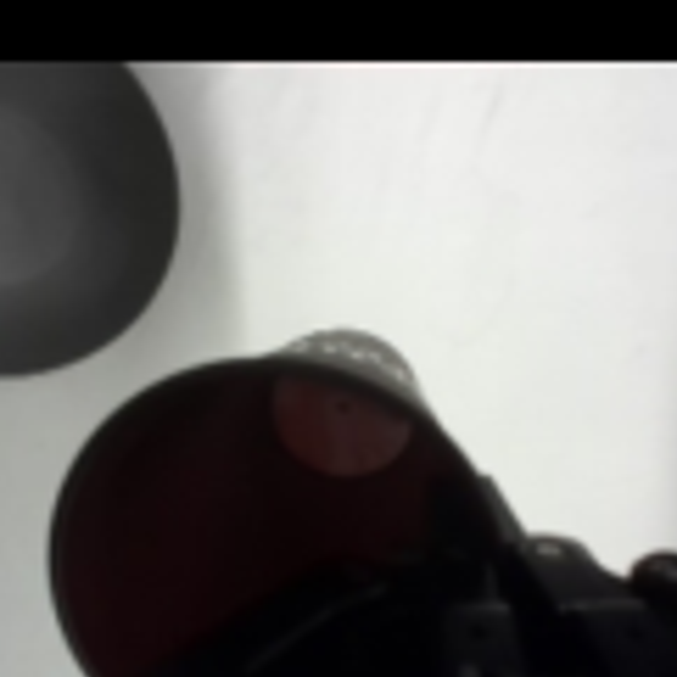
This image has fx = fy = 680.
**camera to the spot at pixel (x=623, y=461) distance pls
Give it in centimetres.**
62.3 centimetres

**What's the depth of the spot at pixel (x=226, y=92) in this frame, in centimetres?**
42.4 centimetres

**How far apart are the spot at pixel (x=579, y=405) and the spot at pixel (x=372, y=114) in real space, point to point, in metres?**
0.305 metres

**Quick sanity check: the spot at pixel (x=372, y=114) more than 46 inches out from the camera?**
No

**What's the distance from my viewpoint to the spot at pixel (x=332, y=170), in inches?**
18.1 inches

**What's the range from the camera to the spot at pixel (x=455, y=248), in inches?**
20.2 inches

